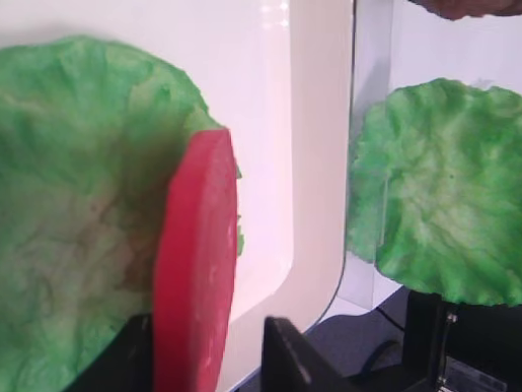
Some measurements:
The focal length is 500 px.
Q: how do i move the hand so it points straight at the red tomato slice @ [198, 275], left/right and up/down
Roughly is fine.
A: Left by 0cm and up by 2cm.
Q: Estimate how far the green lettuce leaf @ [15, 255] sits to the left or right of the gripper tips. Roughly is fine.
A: Left by 5cm.
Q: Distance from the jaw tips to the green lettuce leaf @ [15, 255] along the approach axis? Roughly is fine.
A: ~2cm.
